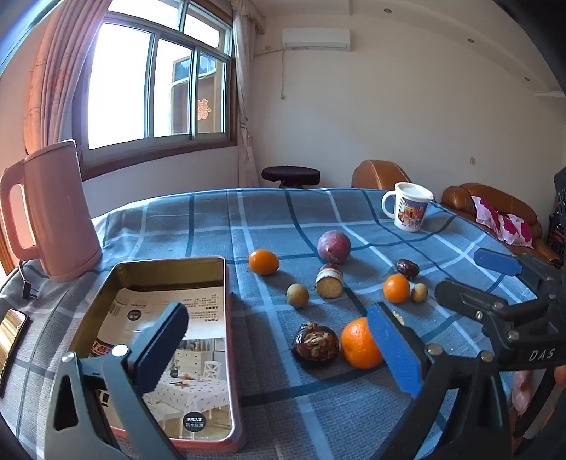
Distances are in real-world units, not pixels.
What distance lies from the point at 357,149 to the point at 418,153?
0.783 meters

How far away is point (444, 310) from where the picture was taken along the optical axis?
216 mm

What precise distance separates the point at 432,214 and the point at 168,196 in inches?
26.07

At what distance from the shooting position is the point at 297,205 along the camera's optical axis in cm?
47.1

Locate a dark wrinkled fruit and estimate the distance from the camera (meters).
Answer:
(315, 341), 0.168 meters

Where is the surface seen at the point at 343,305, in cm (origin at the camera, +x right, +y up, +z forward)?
(8.1, -7.7, 24.5)

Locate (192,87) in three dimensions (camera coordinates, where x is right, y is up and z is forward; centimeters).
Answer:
(-72.7, 134.1, 142.5)

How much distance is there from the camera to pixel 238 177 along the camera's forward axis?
8.145 ft

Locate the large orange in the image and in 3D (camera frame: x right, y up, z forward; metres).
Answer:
[357,343], at (0.067, -0.083, 0.156)

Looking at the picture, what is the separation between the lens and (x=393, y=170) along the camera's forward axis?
4.383 feet

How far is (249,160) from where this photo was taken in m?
2.374

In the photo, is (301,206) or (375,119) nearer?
(301,206)

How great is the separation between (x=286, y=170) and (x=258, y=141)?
2.114 ft

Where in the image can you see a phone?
[11,334]

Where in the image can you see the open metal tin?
(219, 318)

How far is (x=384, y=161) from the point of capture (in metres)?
1.456

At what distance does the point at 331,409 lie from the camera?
0.131m

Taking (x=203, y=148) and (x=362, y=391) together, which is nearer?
(x=362, y=391)

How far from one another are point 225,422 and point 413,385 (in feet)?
0.457

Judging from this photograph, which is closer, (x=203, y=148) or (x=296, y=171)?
(x=203, y=148)

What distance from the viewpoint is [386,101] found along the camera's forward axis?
1859 millimetres
